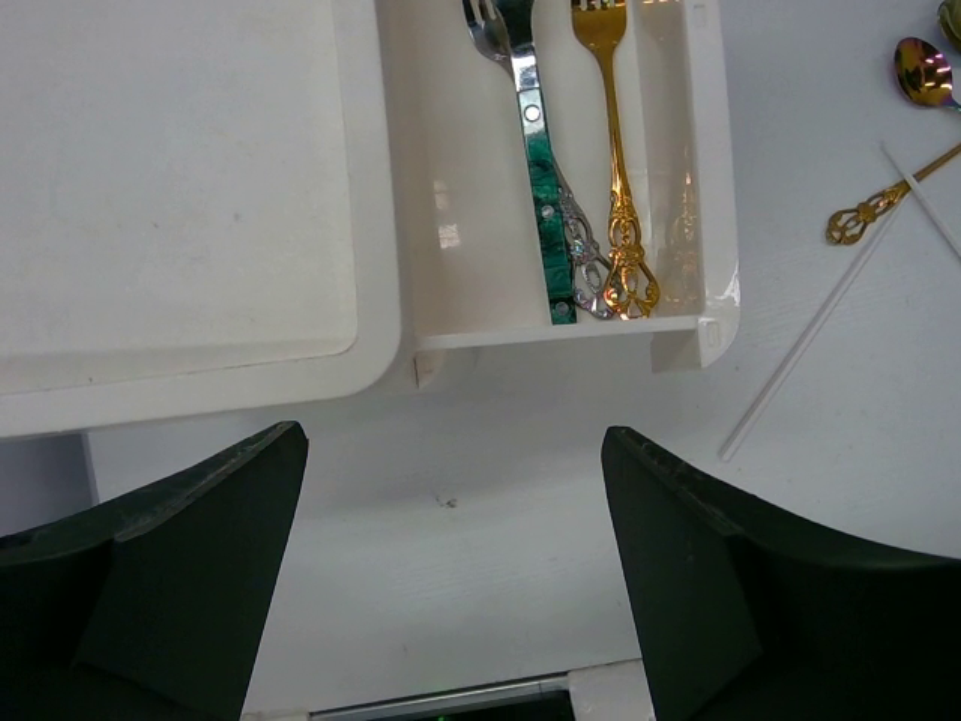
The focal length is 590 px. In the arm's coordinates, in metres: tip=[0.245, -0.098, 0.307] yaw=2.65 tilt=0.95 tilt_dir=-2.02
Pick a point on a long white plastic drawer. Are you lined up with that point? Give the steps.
Long white plastic drawer: at (452, 181)
Spot straight below the gripper: (497, 419)
Gap right in the image ≈ -0.015 m
Gap up in the image ≈ 0.120 m
Image right, in the arm's axes = (cos(yaw), sin(yaw)) = (cos(2.65), sin(2.65)) = (-0.882, 0.472)
Image up, in the arm's axes = (-sin(yaw), cos(yaw)) = (-0.472, -0.882)
Move = gap right × image right + gap up × image up = -0.015 × (-0.882, 0.472) + 0.120 × (-0.472, -0.882) = (-0.043, -0.113) m
Goal = tip + move = (0.245, -0.098) + (-0.043, -0.113) = (0.202, -0.211) m
Length of the move = √((-0.043)² + (-0.113)²) = 0.121 m
Lined up (within 0.02 m)? 0.121 ≥ 0.02, so no
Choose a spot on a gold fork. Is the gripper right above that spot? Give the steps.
Gold fork: at (620, 181)
Spot straight below the gripper: (497, 419)
Gap right in the image ≈ 0.065 m
Gap up in the image ≈ 0.115 m
Image right, in the arm's axes = (cos(yaw), sin(yaw)) = (cos(2.65), sin(2.65)) = (-0.882, 0.472)
Image up, in the arm's axes = (-sin(yaw), cos(yaw)) = (-0.472, -0.882)
Move = gap right × image right + gap up × image up = 0.065 × (-0.882, 0.472) + 0.115 × (-0.472, -0.882) = (-0.112, -0.071) m
Goal = tip + move = (0.245, -0.098) + (-0.112, -0.071) = (0.133, -0.169) m
Length of the move = √((-0.112)² + (-0.071)²) = 0.133 m
Lined up (within 0.02 m)? 0.133 ≥ 0.02, so no
